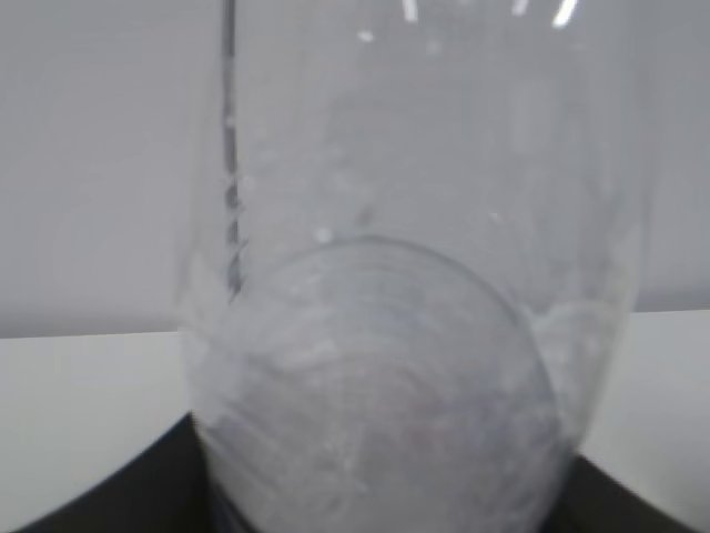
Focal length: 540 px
(1) Between the spot at (43, 495) and the spot at (7, 343), what's closest to the camera?
Solution: spot at (43, 495)
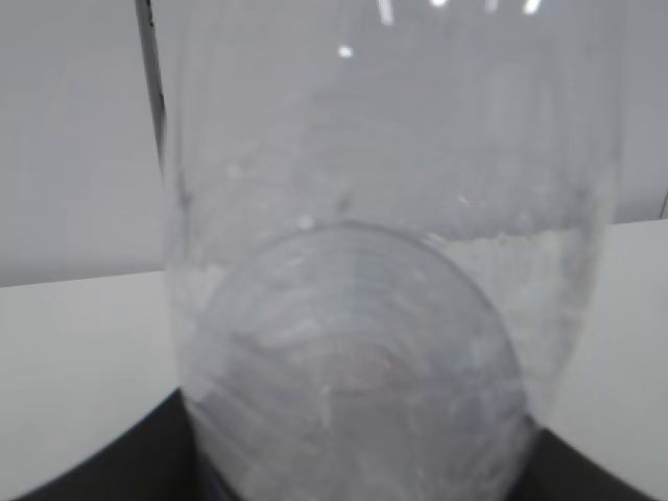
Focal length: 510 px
(2) Between the spot at (125, 177) and the spot at (103, 409), what's closest to the camera?
Solution: spot at (103, 409)
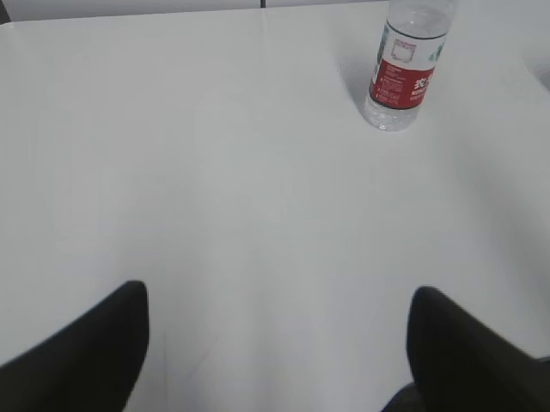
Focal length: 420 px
(3) Between the spot at (359, 136) and the spot at (192, 237), what's closest to the camera?
Solution: spot at (192, 237)
